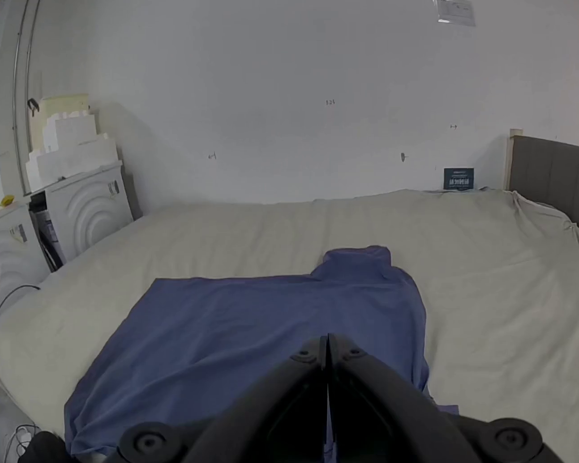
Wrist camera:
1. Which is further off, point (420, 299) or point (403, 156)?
point (403, 156)
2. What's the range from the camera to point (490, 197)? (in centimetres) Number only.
87.6
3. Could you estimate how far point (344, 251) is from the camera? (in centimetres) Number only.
63.1
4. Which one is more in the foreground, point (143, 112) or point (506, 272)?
point (506, 272)
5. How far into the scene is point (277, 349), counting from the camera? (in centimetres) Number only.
40.8
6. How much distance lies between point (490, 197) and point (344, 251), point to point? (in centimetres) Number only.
80.4
